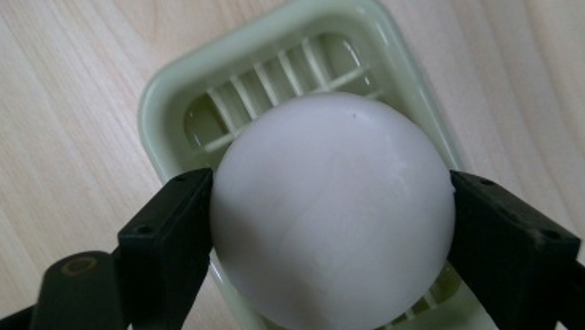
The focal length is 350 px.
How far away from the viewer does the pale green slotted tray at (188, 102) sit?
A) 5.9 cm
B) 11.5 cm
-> B) 11.5 cm
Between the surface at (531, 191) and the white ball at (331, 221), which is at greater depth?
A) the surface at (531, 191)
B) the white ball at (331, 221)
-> A) the surface at (531, 191)
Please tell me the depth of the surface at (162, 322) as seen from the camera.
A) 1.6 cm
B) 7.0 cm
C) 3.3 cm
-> B) 7.0 cm
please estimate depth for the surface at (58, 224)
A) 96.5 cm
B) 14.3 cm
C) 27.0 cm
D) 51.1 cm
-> B) 14.3 cm
